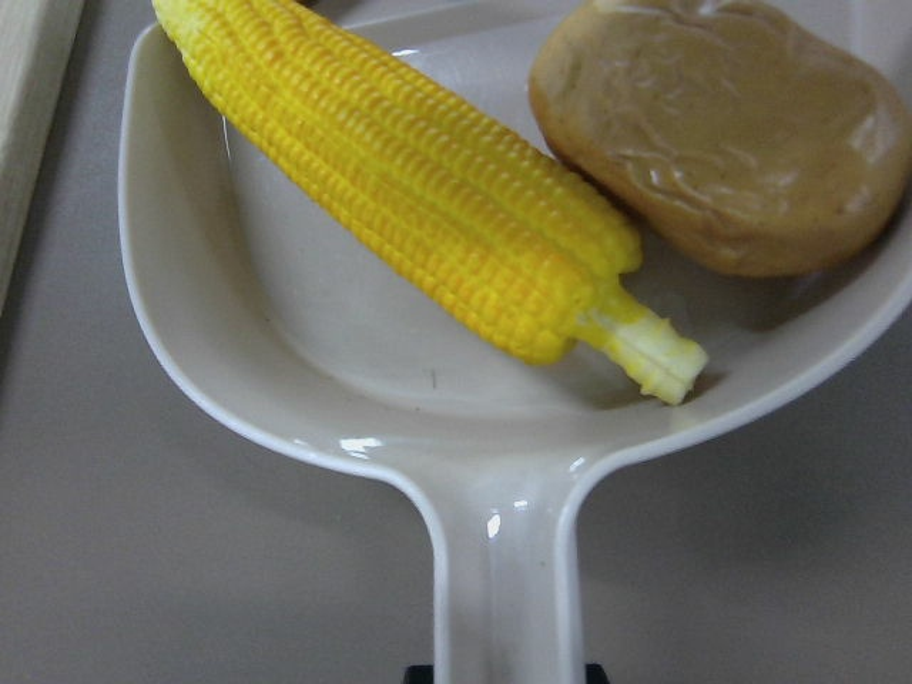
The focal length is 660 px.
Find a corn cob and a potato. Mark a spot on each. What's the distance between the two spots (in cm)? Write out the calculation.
Corn cob: at (476, 217), depth ≈ 17.0 cm
Potato: at (755, 141), depth ≈ 15.0 cm
Difference in the image plane ≈ 6.4 cm
Depth difference = 17.0 - 15.0 = 2.0 cm
Distance = sqrt(difference in the image plane^2 + depth difference^2) = sqrt(6.4^2 + 2.0^2) = 6.7 cm
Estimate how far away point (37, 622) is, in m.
0.233
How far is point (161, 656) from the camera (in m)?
0.223
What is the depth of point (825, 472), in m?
0.189
